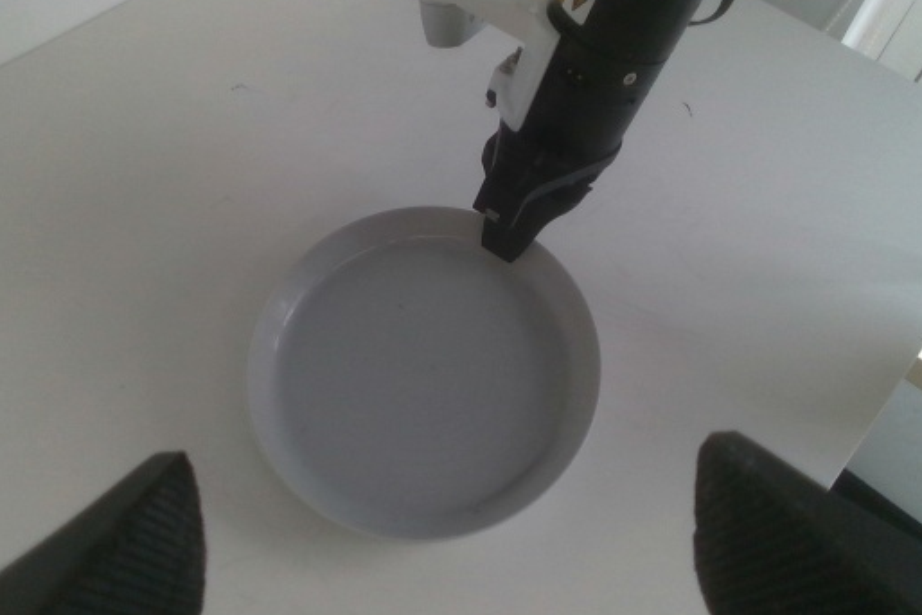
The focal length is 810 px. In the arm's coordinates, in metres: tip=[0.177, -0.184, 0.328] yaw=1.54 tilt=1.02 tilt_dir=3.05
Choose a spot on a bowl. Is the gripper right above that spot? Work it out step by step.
Bowl: at (419, 369)
Going straight down, the gripper lands: below the image
Offset right in the image: about 0.016 m
Offset up in the image: about 0.206 m
Image right, in the arm's axes = (cos(yaw), sin(yaw)) = (cos(1.54), sin(1.54)) = (0.031, 1.000)
Image up, in the arm's axes = (-sin(yaw), cos(yaw)) = (-1.000, 0.031)
Move = offset right * image right + offset up * image up = 0.016 * (0.031, 1.000) + 0.206 * (-1.000, 0.031) = (-0.206, 0.022) m
Goal = tip + move = (0.177, -0.184) + (-0.206, 0.022) = (-0.029, -0.162) m
Length of the move = sqrt((-0.206)^2 + 0.022^2) = 0.207 m
Lined up (within 0.02 m)? 0.207 >= 0.02, so no
